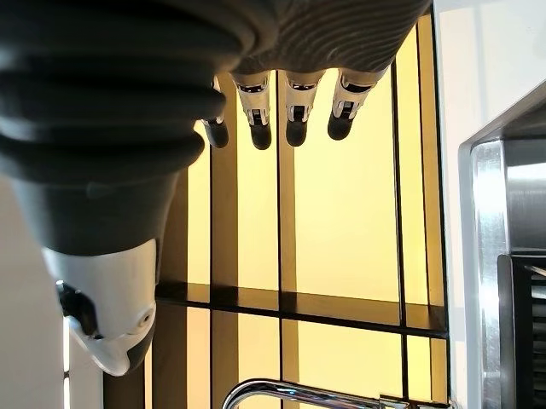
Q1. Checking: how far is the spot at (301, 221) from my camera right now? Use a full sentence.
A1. Relative to the camera, the spot at (301, 221) sits at a depth of 62.0 cm.

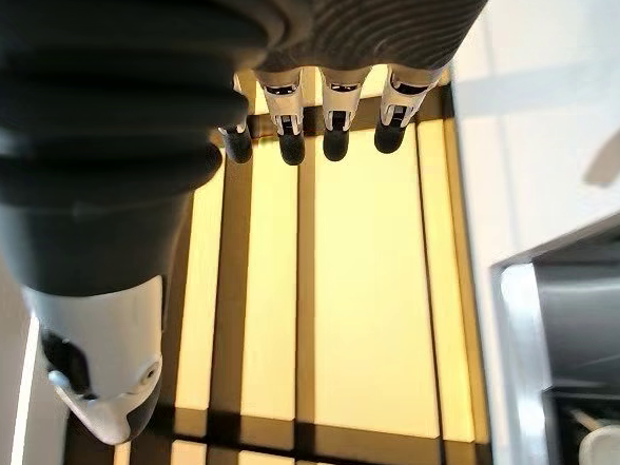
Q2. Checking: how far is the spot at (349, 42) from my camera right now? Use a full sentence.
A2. Relative to the camera, the spot at (349, 42) sits at a depth of 8.4 cm.

